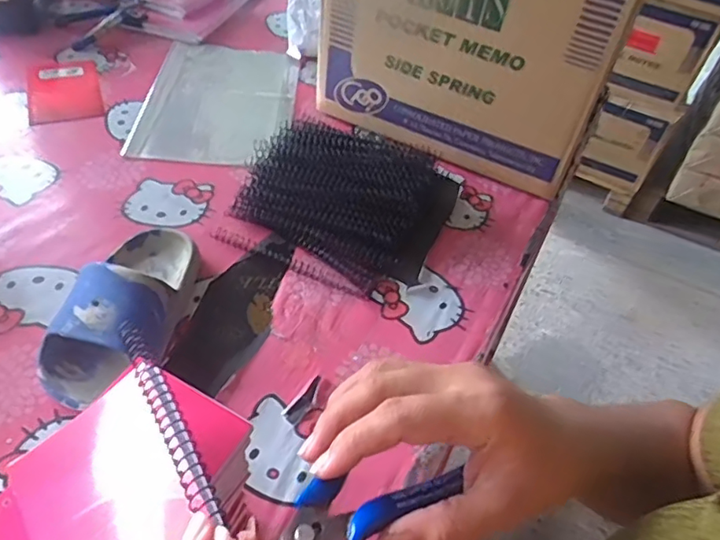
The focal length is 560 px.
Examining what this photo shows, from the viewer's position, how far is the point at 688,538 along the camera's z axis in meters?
0.240

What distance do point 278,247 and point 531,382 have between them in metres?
1.129

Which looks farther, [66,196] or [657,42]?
[657,42]

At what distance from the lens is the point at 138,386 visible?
0.281 m

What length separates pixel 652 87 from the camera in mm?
1715

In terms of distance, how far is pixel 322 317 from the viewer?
0.489 metres

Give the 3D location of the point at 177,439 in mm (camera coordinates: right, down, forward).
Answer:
(-82, 76, 254)

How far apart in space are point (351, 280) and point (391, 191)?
9.3 centimetres

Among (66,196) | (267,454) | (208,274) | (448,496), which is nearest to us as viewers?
(448,496)

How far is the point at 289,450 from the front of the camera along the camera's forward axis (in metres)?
0.404

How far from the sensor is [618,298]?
1.725 meters

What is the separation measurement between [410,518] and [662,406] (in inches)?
9.33

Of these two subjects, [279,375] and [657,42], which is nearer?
[279,375]

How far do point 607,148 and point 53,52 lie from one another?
1.695 metres

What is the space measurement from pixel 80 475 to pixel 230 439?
0.238ft

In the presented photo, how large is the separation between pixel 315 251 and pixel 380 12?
0.264 m

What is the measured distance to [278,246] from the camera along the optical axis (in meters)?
0.544

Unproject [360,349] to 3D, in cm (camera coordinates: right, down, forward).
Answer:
(0.1, 6.6, 46.8)

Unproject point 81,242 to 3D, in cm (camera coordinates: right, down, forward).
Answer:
(-25.9, -2.5, 52.5)

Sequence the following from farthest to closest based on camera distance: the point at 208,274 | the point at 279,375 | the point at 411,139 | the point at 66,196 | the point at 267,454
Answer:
the point at 411,139 → the point at 66,196 → the point at 208,274 → the point at 279,375 → the point at 267,454

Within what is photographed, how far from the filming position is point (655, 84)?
170.8 cm

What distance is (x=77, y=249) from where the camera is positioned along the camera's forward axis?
0.519m

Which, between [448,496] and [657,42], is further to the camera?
[657,42]
